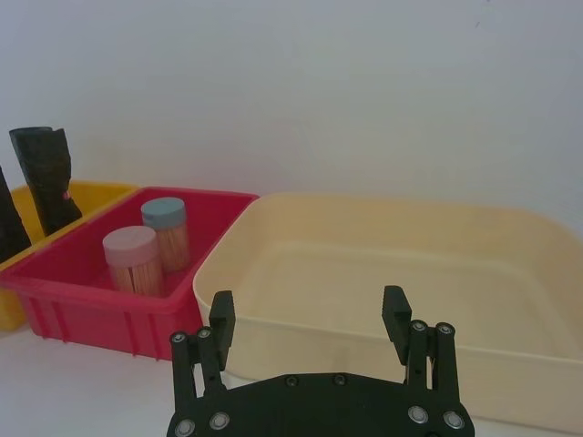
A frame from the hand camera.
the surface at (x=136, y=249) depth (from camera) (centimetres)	33
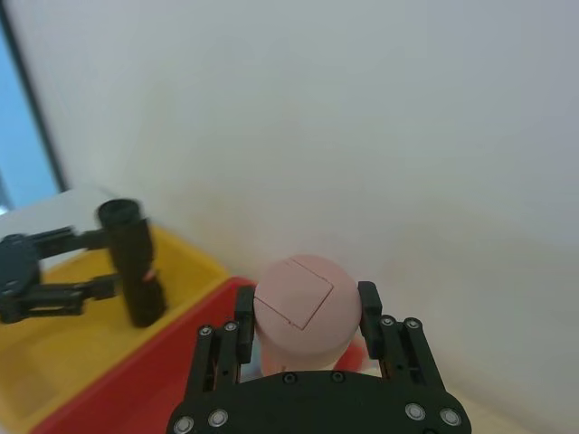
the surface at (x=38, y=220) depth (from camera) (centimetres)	59
